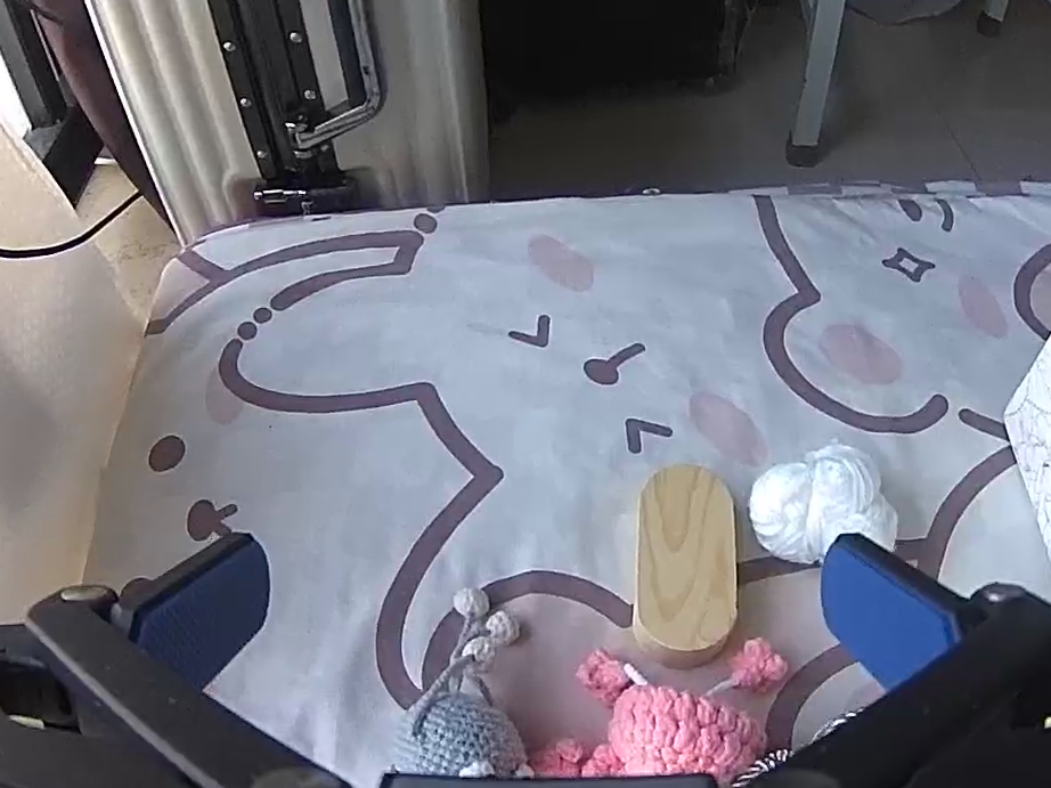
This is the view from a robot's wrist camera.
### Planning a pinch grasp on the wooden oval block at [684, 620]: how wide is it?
About 42 mm across.

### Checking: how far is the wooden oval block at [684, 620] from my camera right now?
The camera is 339 mm from the wooden oval block at [684, 620].

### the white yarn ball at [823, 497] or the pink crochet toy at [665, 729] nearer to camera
The pink crochet toy, it seems.

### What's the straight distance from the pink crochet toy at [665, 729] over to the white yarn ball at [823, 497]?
Approximately 118 mm.

